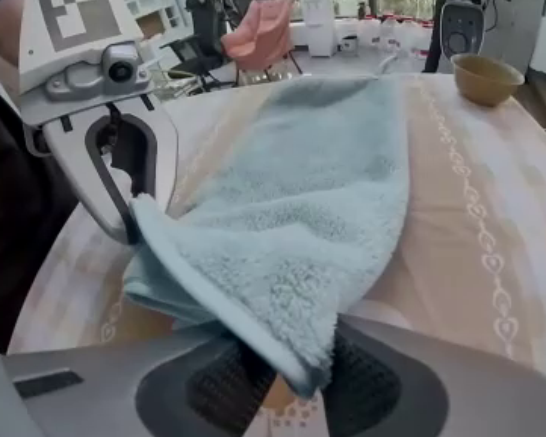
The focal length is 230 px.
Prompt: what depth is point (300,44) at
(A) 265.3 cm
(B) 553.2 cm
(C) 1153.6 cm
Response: A

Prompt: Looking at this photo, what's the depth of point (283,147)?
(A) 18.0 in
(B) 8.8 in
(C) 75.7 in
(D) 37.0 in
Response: B

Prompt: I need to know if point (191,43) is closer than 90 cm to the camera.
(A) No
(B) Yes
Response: A

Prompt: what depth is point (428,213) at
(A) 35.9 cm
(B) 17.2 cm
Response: B

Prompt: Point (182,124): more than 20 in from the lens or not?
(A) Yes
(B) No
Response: B

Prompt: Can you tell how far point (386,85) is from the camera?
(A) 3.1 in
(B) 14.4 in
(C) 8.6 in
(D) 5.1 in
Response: C

